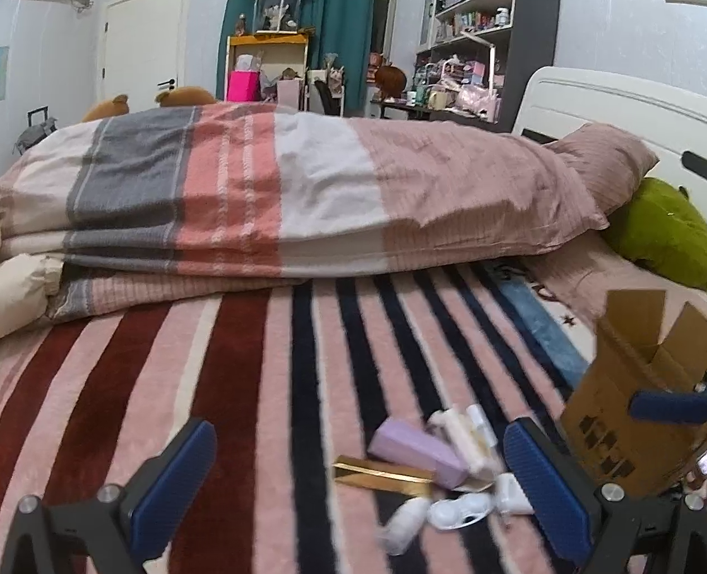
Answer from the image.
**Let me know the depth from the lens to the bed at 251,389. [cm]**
That's 34.7 cm.

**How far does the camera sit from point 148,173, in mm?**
Estimated at 460 mm.

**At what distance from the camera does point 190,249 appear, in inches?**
Around 17.8 in.

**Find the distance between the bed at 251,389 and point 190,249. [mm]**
Roughly 232 mm.

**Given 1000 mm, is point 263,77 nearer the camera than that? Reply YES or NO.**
NO.

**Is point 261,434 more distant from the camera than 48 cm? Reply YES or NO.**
NO.

